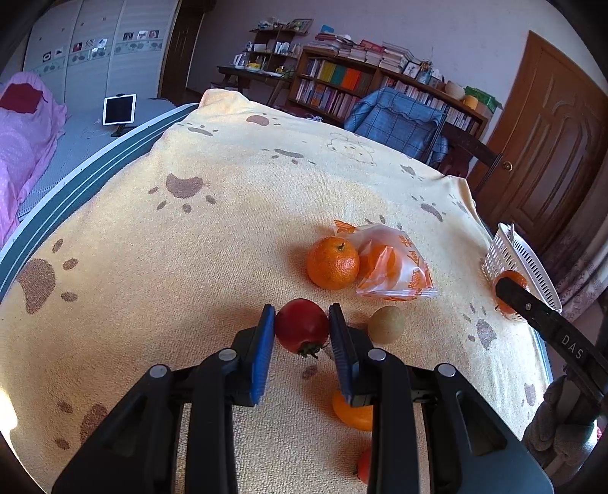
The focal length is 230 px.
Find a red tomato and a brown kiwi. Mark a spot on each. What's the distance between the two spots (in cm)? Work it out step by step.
Red tomato: pixel (301, 325), depth ~ 11.1 cm
Brown kiwi: pixel (387, 323), depth ~ 14.6 cm
Gap across the image ~ 5.9 cm
Depth gap = 14.6 - 11.1 = 3.5 cm
Total distance = sqrt(gap across the image**2 + depth gap**2) = sqrt(5.9**2 + 3.5**2) = 6.9 cm
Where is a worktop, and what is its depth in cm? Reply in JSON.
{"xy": [228, 235], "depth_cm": 18.4}
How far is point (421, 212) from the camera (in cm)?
32.0
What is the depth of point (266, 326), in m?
0.098
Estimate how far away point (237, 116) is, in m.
0.373
